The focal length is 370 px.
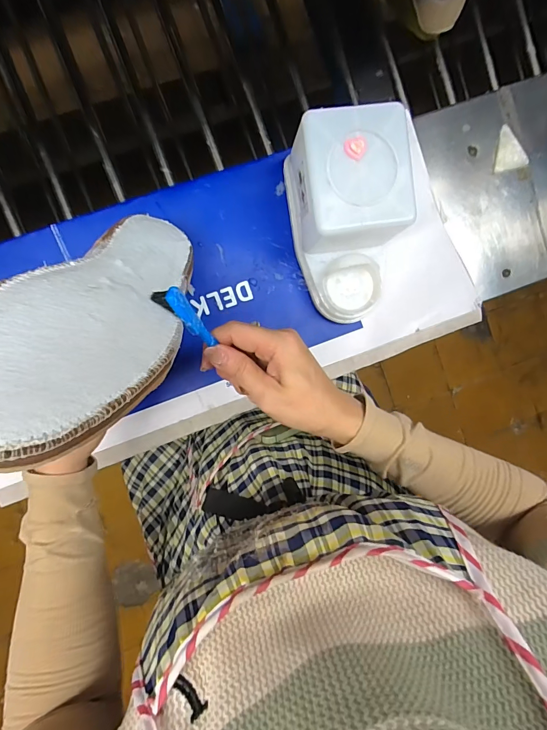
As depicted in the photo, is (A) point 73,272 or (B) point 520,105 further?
(B) point 520,105

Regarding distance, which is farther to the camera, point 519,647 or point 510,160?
point 510,160

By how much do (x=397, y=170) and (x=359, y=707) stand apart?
14.65 inches

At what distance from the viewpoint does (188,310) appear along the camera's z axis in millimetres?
253

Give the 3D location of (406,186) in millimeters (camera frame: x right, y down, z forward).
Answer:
(122, -164, 338)

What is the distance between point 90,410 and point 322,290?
29.3 cm

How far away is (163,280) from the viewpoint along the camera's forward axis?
27.9cm

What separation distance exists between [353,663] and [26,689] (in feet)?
0.902

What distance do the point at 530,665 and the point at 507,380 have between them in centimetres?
139.8

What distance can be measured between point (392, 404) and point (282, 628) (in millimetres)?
1166

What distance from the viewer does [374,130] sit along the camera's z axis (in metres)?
0.329

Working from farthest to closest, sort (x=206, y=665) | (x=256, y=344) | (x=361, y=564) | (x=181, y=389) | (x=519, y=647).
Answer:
(x=181, y=389) > (x=256, y=344) > (x=361, y=564) > (x=206, y=665) > (x=519, y=647)

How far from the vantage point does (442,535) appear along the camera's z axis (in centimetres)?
21.1

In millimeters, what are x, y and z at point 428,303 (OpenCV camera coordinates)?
(182, -72, 433)

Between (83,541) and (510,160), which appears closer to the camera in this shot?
(83,541)

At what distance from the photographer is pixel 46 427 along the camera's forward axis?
15.4 centimetres

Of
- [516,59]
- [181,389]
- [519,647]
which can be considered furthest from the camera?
[516,59]

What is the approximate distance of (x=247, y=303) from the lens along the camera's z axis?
0.429m

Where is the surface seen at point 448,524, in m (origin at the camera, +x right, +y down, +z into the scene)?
(0.106, 0.096, 0.223)

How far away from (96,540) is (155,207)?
0.337 m

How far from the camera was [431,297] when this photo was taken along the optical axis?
0.432m

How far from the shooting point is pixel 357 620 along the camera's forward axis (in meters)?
0.184

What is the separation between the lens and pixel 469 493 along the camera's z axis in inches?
12.34
